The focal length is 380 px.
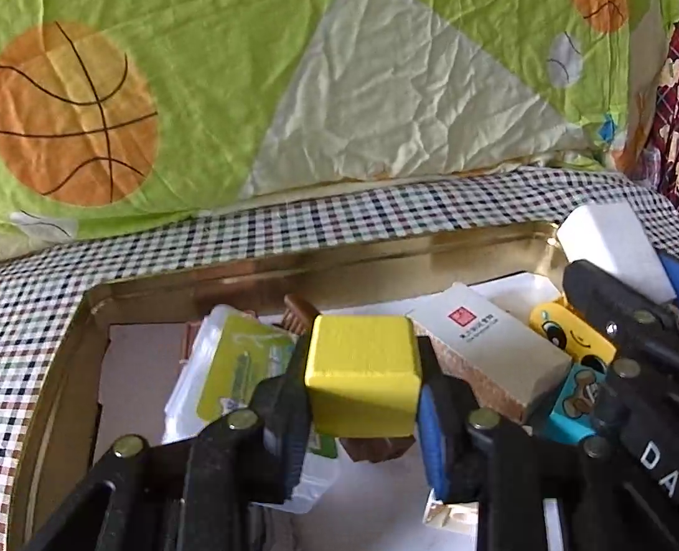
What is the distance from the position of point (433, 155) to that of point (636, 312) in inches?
11.26

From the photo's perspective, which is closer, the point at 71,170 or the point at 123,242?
the point at 71,170

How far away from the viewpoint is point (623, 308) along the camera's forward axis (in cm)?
9.0

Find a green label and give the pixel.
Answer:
[231, 362]

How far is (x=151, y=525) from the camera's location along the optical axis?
2.33 inches

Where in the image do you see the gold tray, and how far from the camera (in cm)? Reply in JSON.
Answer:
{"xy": [81, 324], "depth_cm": 16.5}

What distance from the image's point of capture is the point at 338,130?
0.30 meters

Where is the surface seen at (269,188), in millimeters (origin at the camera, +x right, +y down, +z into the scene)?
(-61, -74, 318)

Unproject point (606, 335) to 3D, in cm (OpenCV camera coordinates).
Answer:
(8.1, 2.0, 9.5)

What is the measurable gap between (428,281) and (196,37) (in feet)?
0.77

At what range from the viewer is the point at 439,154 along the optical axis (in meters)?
0.34

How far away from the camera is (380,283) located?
21.7 cm

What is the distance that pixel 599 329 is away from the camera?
0.10 metres

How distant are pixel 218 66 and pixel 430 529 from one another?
0.30 metres

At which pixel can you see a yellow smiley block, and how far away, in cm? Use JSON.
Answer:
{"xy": [573, 334], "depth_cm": 15.1}

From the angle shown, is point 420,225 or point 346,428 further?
point 420,225

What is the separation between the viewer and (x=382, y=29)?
0.848 ft

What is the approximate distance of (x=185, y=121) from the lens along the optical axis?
255 millimetres

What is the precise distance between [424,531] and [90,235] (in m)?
0.35

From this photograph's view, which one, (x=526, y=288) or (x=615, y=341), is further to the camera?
(x=526, y=288)

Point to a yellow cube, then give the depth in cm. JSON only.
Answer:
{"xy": [361, 371], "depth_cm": 9.3}
